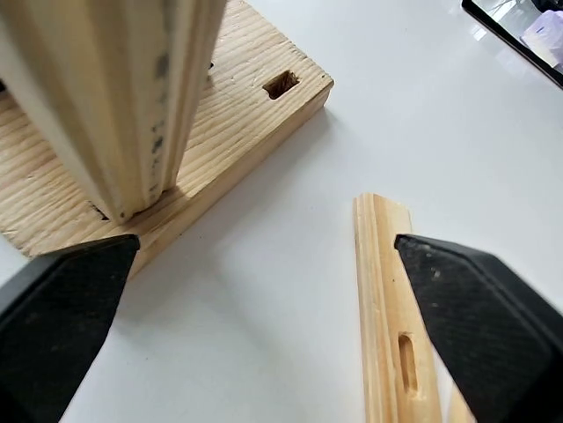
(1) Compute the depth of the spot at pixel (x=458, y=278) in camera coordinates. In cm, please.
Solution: 7 cm
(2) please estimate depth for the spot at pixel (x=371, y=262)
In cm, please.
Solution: 16 cm
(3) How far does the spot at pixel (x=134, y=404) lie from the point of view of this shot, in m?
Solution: 0.11 m
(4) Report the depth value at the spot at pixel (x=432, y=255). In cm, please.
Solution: 8 cm
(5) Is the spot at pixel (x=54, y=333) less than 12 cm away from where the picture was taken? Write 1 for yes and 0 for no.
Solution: 1
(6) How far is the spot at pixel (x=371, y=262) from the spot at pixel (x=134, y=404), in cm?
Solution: 13 cm
